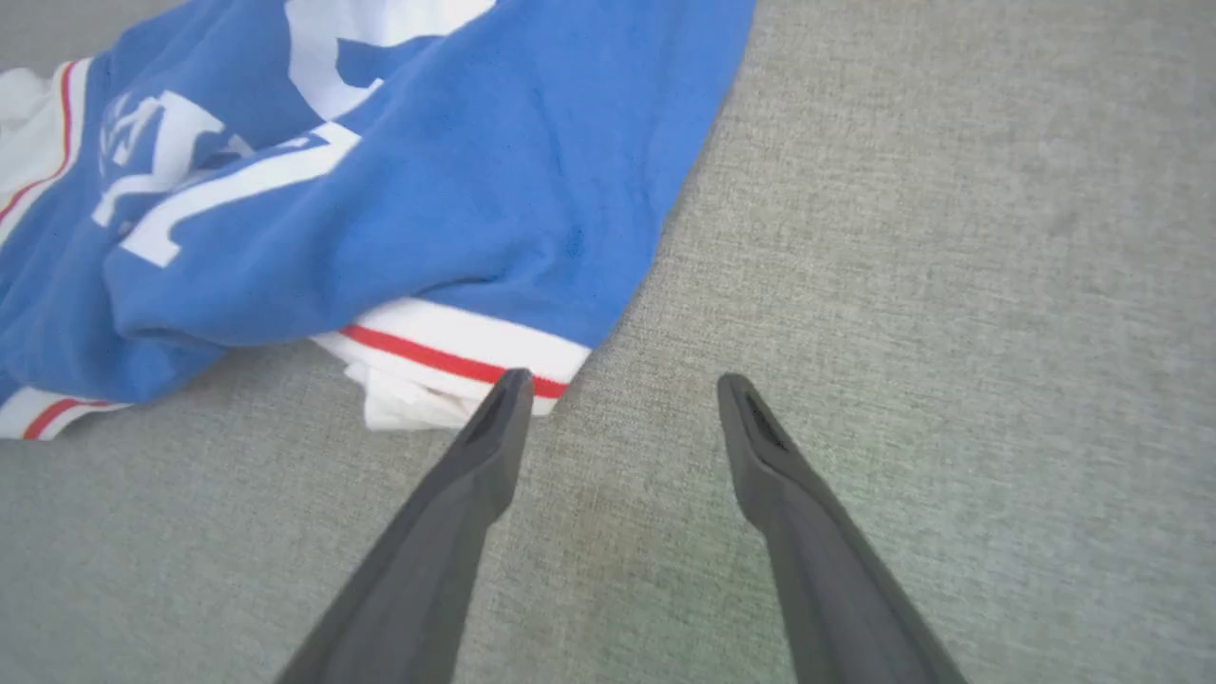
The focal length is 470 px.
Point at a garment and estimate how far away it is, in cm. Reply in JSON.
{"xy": [369, 177], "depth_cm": 10.9}
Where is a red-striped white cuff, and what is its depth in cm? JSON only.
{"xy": [428, 352], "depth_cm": 11.3}
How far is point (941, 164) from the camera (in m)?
0.122
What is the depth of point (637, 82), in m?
0.133
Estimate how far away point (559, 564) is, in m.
0.118
